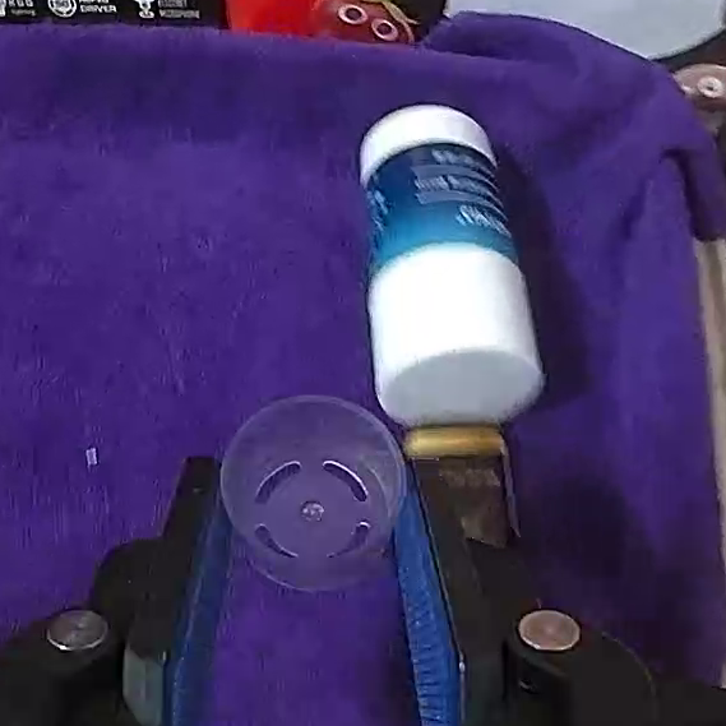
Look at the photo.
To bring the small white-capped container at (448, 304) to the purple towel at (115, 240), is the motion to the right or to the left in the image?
left
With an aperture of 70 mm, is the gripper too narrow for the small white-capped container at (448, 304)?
nope
